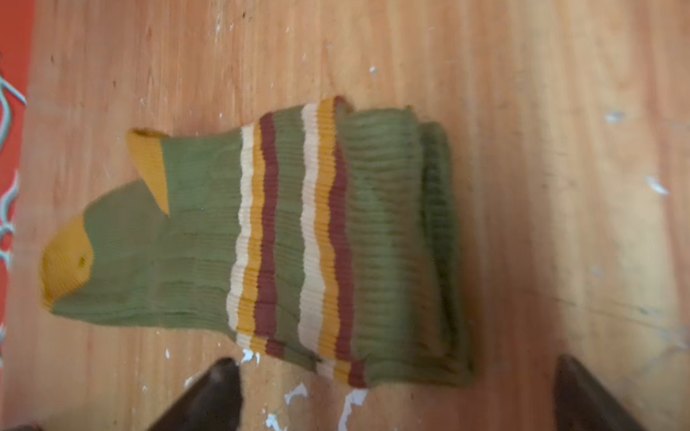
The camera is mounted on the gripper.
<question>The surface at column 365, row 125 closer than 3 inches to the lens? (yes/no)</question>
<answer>no</answer>
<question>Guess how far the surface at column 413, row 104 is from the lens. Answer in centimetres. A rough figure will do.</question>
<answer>13</answer>
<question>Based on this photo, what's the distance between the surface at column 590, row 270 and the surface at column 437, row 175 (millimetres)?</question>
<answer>50</answer>
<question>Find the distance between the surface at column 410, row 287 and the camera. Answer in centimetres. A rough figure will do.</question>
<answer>12</answer>
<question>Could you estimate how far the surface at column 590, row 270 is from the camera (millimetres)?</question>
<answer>98</answer>
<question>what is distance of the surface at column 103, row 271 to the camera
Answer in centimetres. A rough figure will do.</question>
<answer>30</answer>
